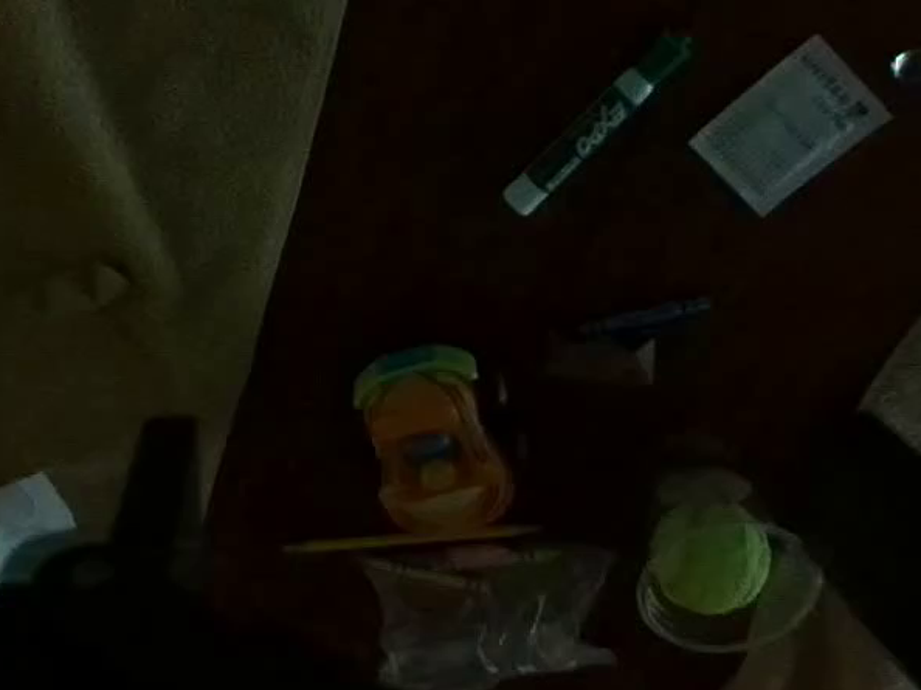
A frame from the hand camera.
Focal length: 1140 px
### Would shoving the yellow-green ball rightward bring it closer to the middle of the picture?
No

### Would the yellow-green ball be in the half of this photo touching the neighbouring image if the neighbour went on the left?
No

